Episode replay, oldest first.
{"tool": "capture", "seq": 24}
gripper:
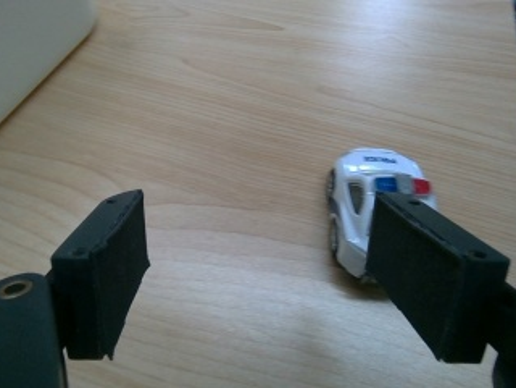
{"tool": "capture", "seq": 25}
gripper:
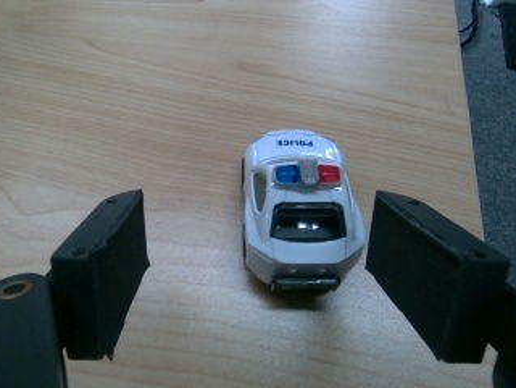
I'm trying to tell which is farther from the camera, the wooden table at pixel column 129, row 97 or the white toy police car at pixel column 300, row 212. The wooden table.
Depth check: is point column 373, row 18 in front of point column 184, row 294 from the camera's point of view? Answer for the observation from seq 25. Nope.
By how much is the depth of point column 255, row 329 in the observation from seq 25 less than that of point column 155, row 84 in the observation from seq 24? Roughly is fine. 9 cm.
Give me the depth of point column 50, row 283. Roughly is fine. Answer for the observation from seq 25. 7 cm.
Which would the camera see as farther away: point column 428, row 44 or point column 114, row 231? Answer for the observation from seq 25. Point column 428, row 44.
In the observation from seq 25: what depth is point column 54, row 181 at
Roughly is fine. 15 cm.
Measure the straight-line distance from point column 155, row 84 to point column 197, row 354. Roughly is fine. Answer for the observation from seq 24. 16 cm.
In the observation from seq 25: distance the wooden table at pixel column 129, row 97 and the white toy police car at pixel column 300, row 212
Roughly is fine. 12 cm.
